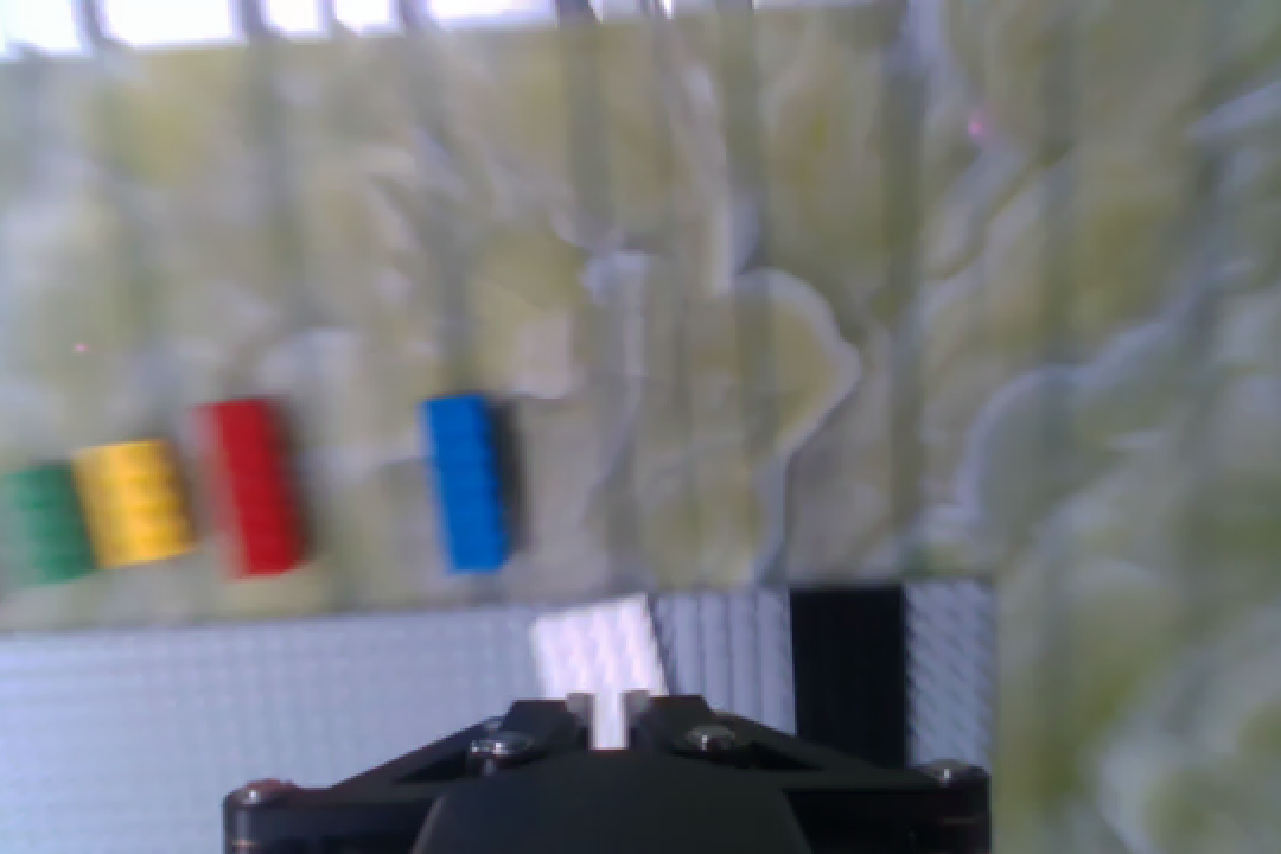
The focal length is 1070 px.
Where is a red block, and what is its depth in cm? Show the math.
Location: (238, 423)
Opposite edges: (238, 402), (269, 575)
Apparent size = √((269 - 238)² + (575 - 402)²) = 176 px
Physical size ≈ 5.4 cm
Depth = focal length · physical size / apparent size = 1070 · 5.4 / 176 = 32.8 cm
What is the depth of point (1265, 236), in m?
0.34
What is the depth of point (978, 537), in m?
0.34
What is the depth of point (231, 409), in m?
0.33
